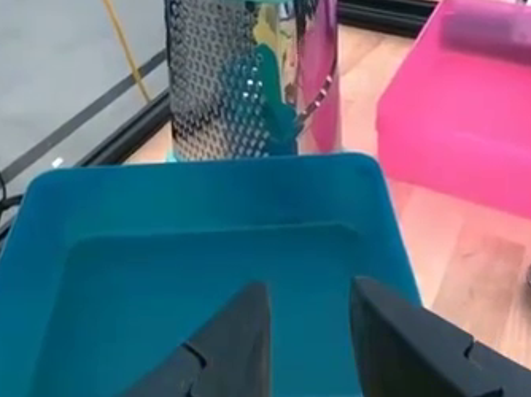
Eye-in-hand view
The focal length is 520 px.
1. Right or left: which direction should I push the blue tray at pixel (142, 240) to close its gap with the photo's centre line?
Right
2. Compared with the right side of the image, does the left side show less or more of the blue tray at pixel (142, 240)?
More
